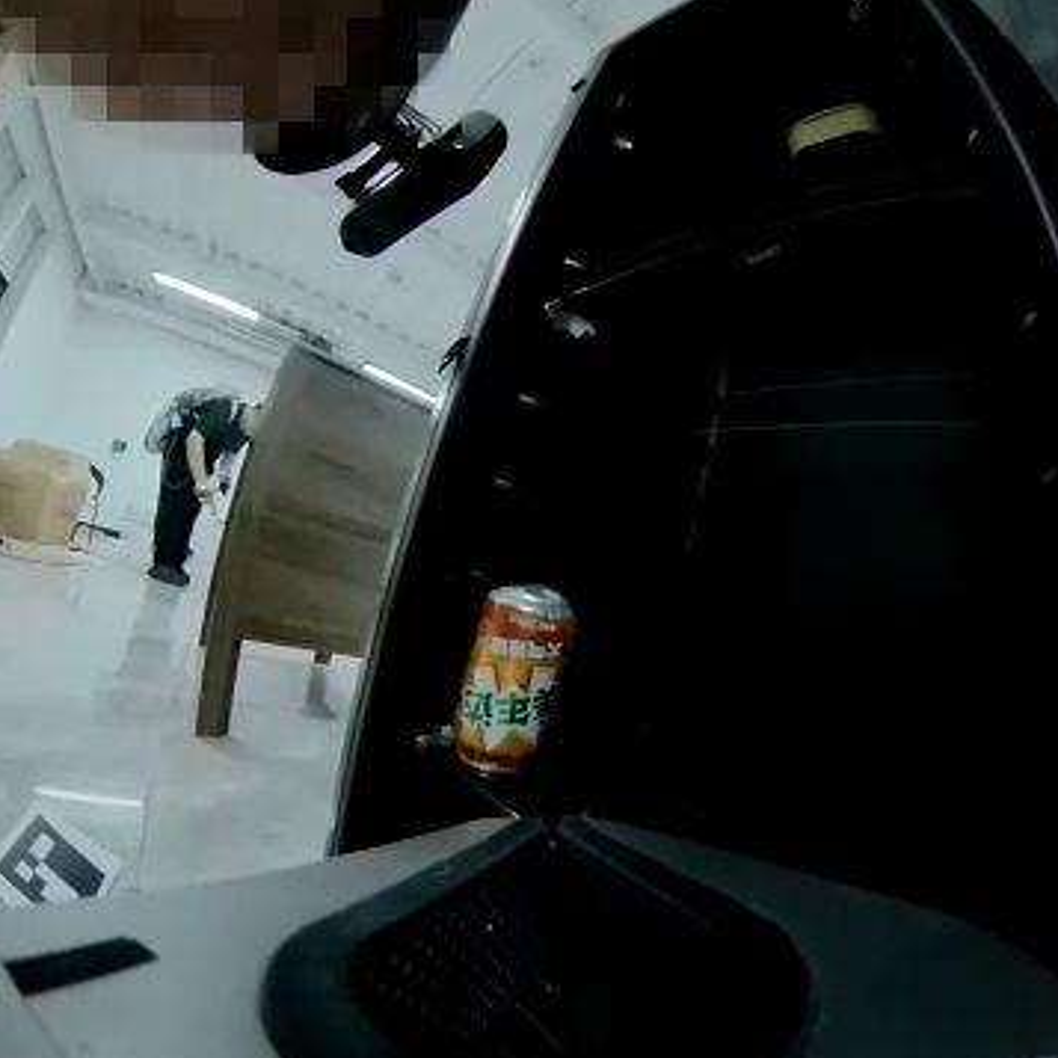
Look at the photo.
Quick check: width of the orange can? 5.8cm
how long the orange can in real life 12.2cm
